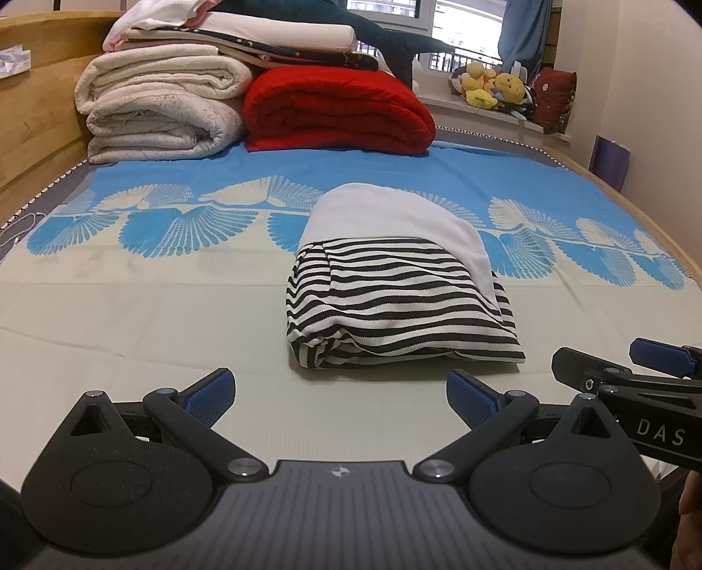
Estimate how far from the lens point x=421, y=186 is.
74 cm

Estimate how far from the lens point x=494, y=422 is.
8 cm

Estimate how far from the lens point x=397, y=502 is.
5 cm

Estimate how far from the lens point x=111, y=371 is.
29 cm

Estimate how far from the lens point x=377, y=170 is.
80 cm

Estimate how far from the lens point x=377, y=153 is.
92 cm

